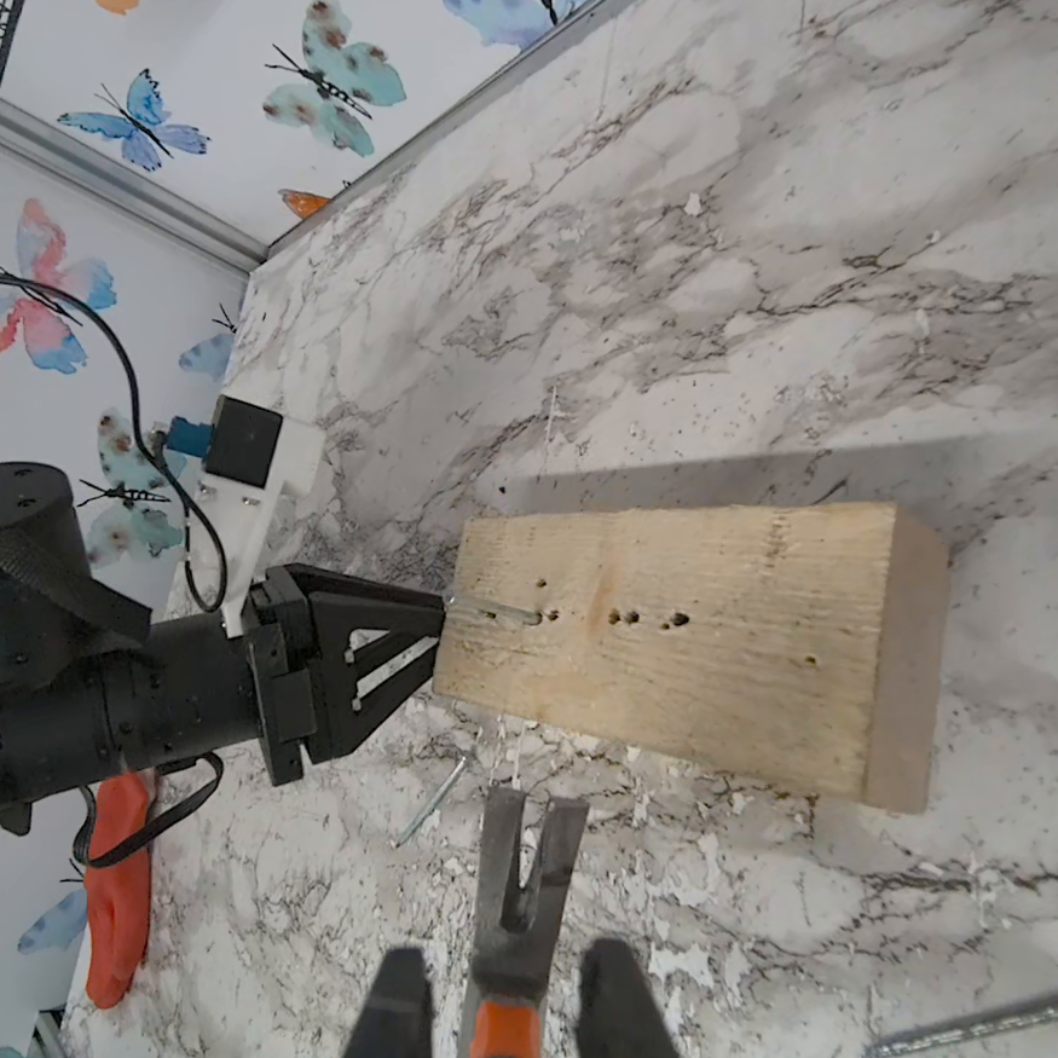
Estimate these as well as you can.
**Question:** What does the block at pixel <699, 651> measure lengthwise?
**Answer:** About 191 mm

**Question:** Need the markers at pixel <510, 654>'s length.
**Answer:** This photo doesn't show any markers.

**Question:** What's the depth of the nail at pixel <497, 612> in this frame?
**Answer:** About 339 mm

